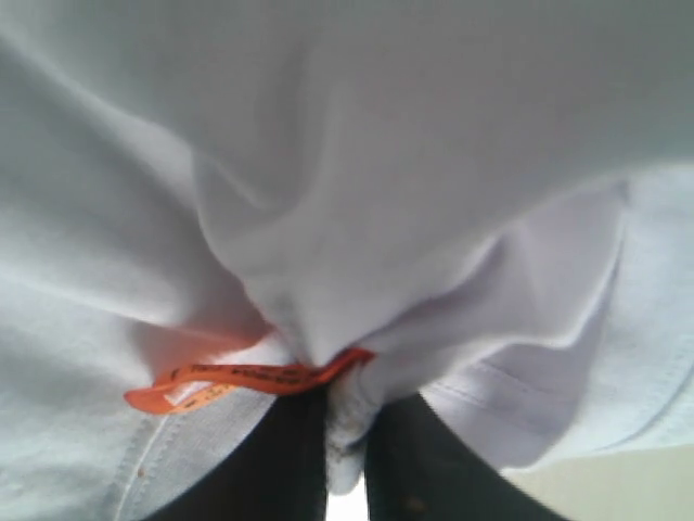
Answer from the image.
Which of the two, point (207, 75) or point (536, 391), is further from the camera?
point (536, 391)
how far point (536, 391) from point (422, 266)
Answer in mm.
57 mm
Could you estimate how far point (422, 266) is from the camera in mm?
99 mm
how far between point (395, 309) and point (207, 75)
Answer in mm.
54 mm
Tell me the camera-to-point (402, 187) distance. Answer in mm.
97 mm
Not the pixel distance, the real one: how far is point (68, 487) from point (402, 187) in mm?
106 mm
